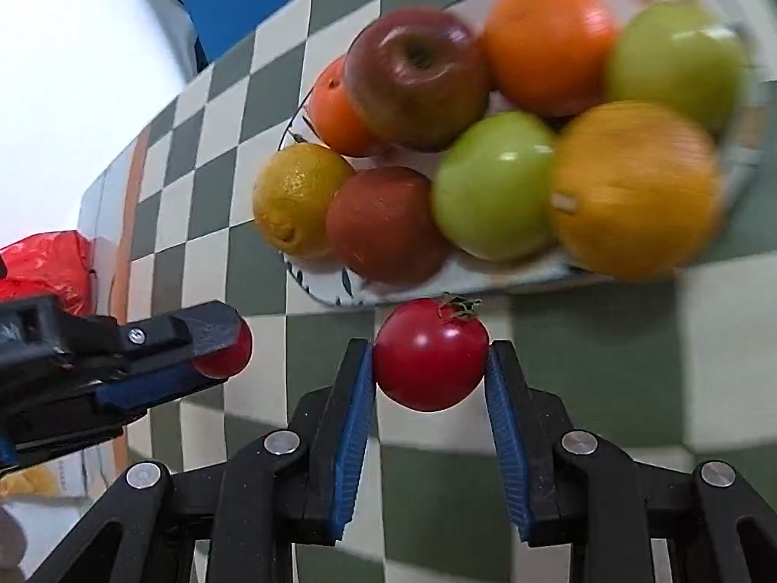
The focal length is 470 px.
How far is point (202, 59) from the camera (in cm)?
100.2
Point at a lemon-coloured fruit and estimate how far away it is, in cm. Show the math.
Position in the image: (298, 199)
Edge pixels: (287, 254), (312, 143)
Size in the image = sqrt((312 - 287)^2 + (254 - 143)^2) = 114 px
Physical size ≈ 5.8 cm
Depth = focal length * physical size / size in the image = 470 * 5.8 / 114 = 23.9 cm
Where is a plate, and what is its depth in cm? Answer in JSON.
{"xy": [343, 299], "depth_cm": 23.6}
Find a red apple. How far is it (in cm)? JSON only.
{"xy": [415, 79], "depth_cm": 16.9}
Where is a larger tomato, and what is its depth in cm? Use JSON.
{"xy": [431, 355], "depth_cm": 11.3}
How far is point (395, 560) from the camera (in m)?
0.214
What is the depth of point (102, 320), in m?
0.112
